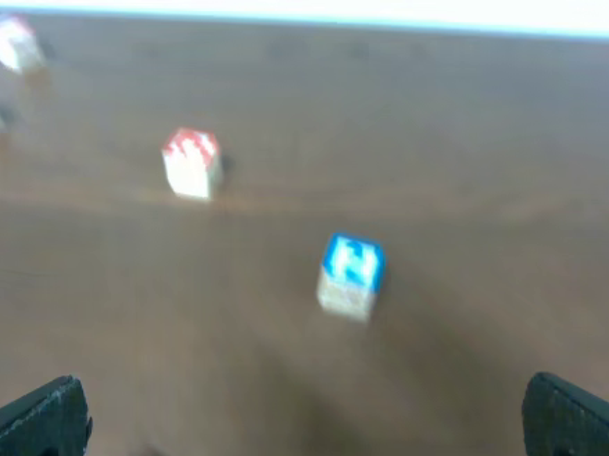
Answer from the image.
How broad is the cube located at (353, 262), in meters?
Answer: 0.033
